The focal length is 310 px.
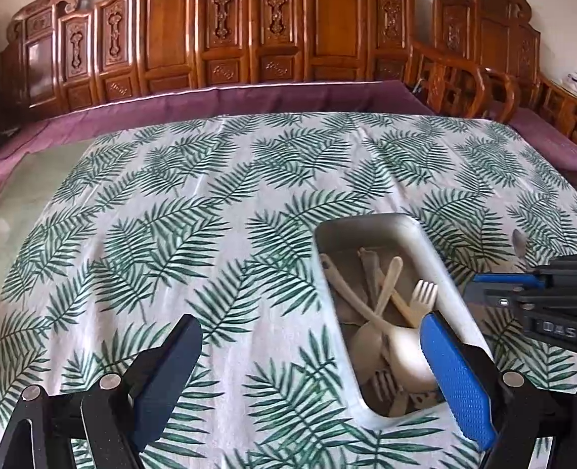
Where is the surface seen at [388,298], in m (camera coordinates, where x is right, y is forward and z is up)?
(0.101, 0.300, -0.066)

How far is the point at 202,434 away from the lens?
219 mm

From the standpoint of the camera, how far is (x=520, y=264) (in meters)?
0.344

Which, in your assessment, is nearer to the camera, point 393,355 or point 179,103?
point 393,355

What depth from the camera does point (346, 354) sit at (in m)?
0.220

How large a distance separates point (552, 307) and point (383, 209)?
1.003 ft

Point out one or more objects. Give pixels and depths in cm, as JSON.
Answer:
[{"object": "big cream plastic ladle", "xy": [406, 356], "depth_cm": 23.0}, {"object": "leaf-print bench", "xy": [161, 243], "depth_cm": 37.8}, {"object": "grey rectangular tray", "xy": [434, 263], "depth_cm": 29.3}]

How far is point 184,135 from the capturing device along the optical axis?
589mm

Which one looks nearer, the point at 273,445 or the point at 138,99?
the point at 273,445

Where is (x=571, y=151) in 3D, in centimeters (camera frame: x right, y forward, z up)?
(114.6, 84.2, 34.6)

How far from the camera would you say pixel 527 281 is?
170mm

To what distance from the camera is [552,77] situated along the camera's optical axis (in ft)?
3.824

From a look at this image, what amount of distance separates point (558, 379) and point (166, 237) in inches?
20.16

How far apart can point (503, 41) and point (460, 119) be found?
99.7 centimetres

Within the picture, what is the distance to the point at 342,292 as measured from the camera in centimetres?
30.1

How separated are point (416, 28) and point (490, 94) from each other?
66.2cm

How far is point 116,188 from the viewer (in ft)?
1.533

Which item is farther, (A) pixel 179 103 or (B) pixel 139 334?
(A) pixel 179 103
